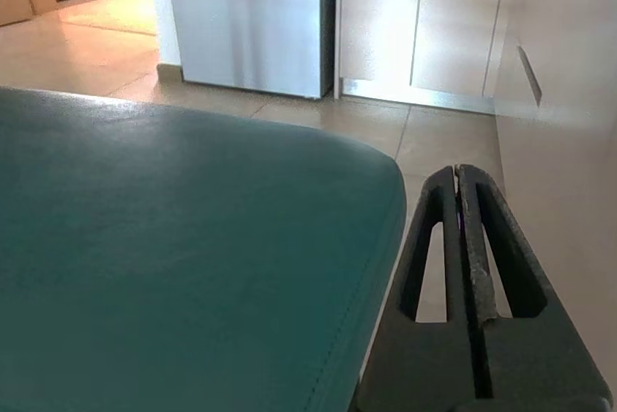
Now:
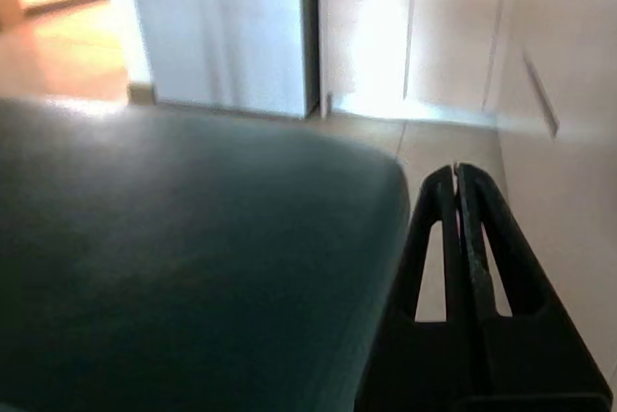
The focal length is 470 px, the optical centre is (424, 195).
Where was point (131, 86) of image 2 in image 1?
[160, 67]
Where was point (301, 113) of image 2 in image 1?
[315, 95]
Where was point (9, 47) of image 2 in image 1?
[41, 32]
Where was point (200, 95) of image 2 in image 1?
[223, 77]
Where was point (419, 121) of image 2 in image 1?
[423, 106]
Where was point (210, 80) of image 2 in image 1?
[234, 63]
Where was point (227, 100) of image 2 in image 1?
[249, 81]
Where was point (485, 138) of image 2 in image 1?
[483, 122]
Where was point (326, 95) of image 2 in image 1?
[339, 80]
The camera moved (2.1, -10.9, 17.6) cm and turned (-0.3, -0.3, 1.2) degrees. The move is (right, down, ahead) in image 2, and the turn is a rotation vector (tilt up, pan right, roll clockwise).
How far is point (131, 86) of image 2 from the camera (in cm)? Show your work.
Match in image 1: (160, 67)
Lens distortion: small
With the camera's turn undone = (160, 67) rotated by (0.3, 0.3, -1.2) degrees = (160, 70)
Disparity in x = 160 - 131 = 29 px
Pixels from centre = 160 - 424 = -264 px
Depth = (focal length * move right - pixels from centre * move ahead) / disparity = (470 * 2.1 - (-264) * 17.6) / 29 = (987 - (-4646.4)) / 29 = 5633.4 / 29 = 194.3 cm
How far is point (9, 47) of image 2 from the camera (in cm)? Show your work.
Match in image 1: (41, 32)
Lens distortion: too large to triangulate
Estimated depth ~ 219.3 cm
